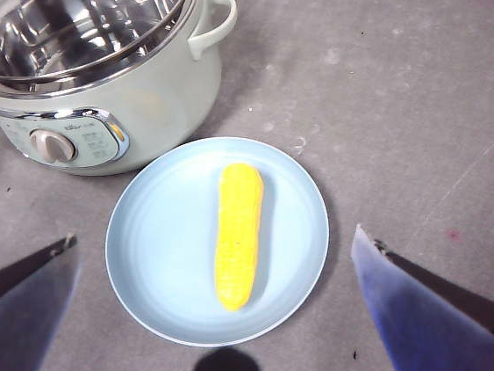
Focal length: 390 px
Q1. Before I go further, how long is the corn @ <239, 233>? (Unit: m) Round it.
A1. 0.13 meters

Q2. To grasp the corn @ <239, 233>, what opening width is needed? (Unit: m) Round it.
A2. 0.03 meters

Q3. Which object, the corn @ <239, 233> or the lid @ <108, 11>, has more distance to the camera?
A3. the lid

Q4. Report the point-to-point distance between the steamer @ <169, 101> and the corn @ <239, 233>. (Unit: m) Round it.
A4. 0.14 meters

